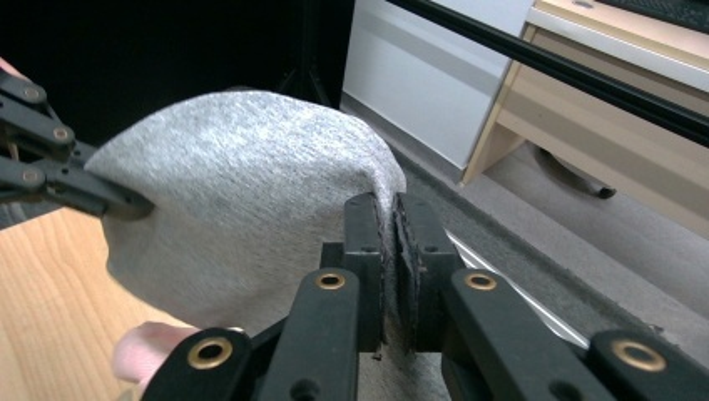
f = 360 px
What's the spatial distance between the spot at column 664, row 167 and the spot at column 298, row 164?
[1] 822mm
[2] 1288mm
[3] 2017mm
[2]

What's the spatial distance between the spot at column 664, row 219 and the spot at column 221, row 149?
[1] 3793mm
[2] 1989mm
[2]

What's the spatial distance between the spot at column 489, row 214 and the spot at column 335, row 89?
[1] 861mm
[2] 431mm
[1]

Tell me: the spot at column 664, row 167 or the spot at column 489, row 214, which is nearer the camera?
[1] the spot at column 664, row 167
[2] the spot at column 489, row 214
[1]

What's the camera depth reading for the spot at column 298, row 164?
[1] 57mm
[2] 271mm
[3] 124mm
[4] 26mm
[3]

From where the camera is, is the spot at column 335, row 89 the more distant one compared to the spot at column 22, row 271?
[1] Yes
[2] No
[1]

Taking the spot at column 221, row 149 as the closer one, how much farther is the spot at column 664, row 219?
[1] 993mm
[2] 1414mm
[2]

